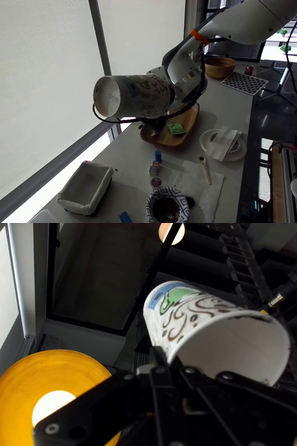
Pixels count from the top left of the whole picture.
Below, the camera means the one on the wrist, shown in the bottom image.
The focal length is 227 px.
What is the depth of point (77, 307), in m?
1.710
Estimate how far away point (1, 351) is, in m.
1.176
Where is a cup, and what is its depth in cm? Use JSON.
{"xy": [210, 334], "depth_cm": 21.0}
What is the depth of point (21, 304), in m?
1.271
